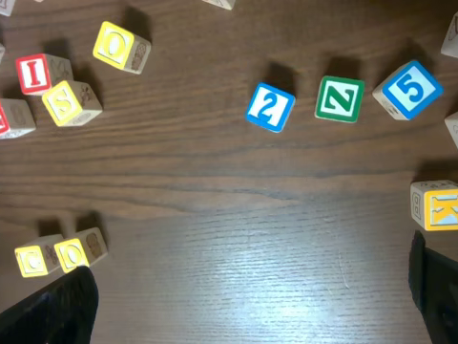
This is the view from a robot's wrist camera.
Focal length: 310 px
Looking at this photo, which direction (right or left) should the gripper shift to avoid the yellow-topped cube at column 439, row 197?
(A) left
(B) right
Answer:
(A)
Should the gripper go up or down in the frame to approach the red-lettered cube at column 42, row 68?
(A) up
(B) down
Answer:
(A)
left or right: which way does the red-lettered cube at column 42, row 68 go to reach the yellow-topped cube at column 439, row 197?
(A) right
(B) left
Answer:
(A)
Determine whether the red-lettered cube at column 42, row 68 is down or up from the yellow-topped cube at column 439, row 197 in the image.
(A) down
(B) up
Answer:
(B)
